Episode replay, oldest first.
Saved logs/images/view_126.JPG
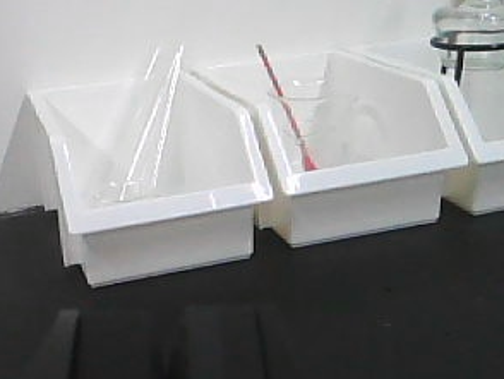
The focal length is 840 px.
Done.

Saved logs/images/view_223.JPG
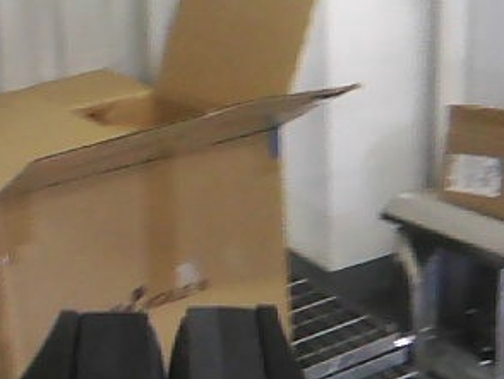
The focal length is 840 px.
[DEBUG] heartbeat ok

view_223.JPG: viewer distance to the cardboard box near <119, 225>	48.0 inches
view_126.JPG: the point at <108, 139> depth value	31.0 inches
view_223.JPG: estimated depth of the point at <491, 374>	69.3 inches
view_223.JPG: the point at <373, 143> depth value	81.1 inches
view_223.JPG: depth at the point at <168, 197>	49.5 inches
